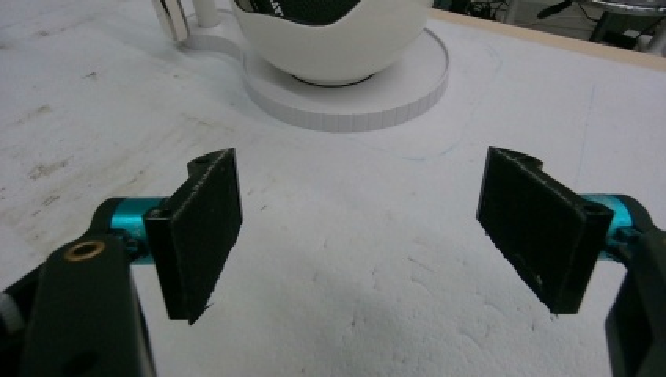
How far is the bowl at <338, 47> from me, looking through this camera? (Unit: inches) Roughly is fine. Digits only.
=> 8
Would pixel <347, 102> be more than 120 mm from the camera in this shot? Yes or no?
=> Yes
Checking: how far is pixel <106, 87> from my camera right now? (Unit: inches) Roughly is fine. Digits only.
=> 11
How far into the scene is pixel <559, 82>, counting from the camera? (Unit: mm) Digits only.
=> 268
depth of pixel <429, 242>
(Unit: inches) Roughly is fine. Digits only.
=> 7
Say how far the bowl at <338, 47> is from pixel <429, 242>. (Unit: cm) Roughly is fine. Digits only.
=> 12
